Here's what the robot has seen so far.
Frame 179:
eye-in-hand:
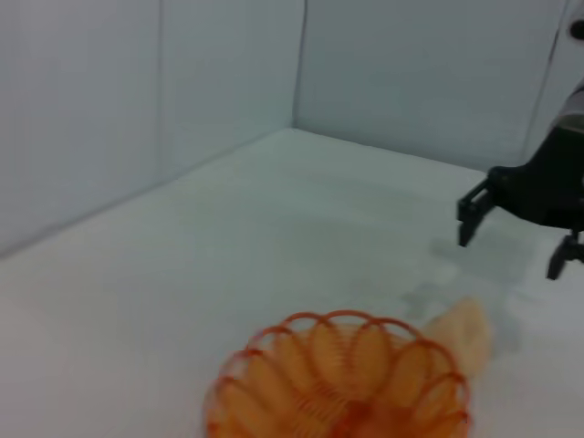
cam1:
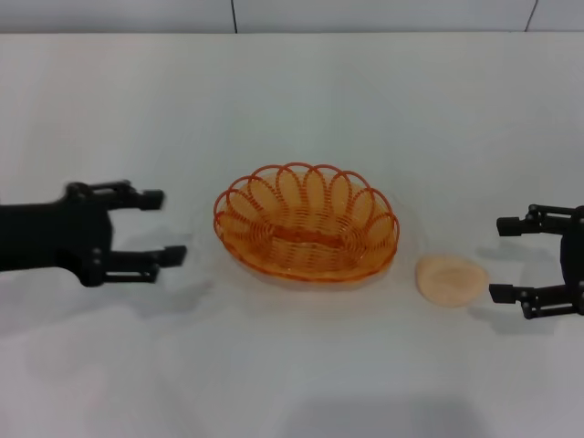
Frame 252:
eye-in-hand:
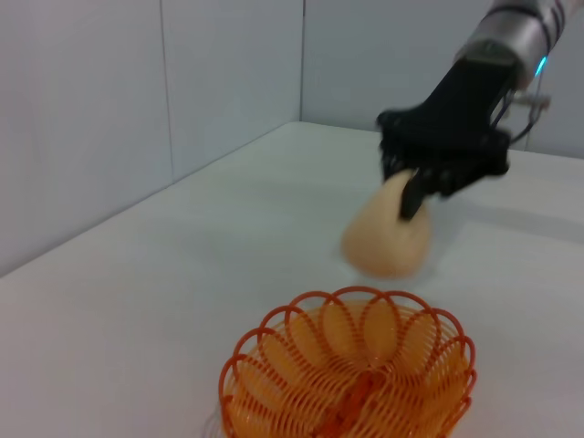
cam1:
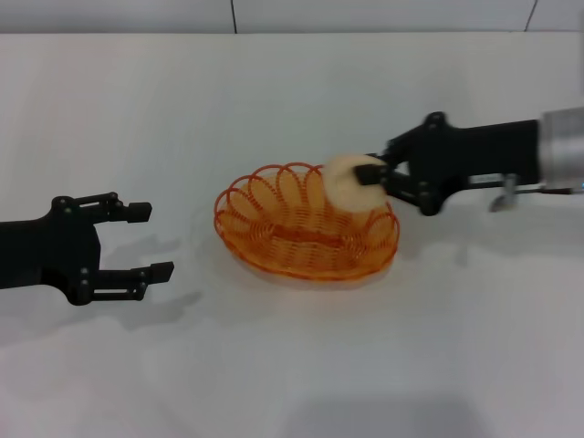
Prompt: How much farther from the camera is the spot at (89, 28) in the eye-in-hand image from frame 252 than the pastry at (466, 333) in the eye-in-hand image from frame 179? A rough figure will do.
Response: 8 cm

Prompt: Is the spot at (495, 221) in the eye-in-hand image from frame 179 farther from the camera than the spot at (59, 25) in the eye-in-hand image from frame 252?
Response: Yes

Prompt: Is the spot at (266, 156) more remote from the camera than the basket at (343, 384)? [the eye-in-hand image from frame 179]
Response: Yes

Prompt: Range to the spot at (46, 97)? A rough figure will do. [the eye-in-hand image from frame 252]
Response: Approx. 52 cm

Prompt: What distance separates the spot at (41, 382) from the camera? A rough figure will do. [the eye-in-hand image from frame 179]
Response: Approx. 38 cm

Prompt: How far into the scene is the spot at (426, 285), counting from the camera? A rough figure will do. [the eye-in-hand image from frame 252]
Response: Approx. 52 cm

